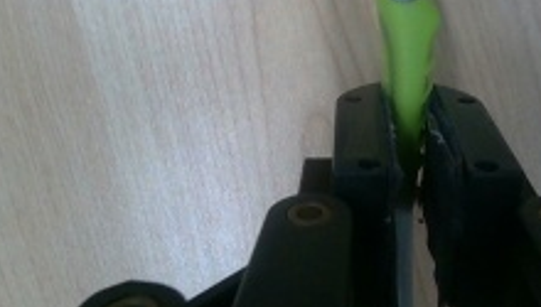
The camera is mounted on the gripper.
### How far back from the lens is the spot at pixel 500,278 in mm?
The depth is 75mm.

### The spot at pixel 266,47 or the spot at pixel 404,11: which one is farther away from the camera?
The spot at pixel 266,47 is deeper.

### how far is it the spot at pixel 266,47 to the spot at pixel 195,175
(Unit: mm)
About 34mm, straight-line.

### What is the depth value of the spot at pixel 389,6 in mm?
I'd estimate 88mm.

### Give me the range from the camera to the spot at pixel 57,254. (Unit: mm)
That's 135mm.

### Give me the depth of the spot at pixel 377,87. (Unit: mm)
About 110mm.

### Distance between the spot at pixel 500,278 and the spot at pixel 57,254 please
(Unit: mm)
~101mm

